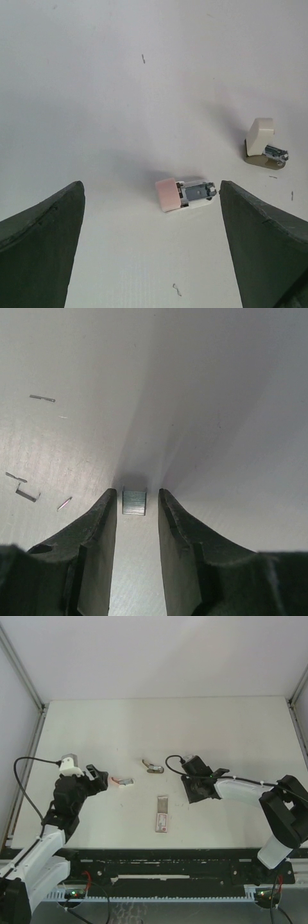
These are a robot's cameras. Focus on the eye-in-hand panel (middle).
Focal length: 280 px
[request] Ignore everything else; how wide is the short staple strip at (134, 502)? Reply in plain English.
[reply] Maybe 13 millimeters.
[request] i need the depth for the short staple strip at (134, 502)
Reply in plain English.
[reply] 153 millimeters from the camera.
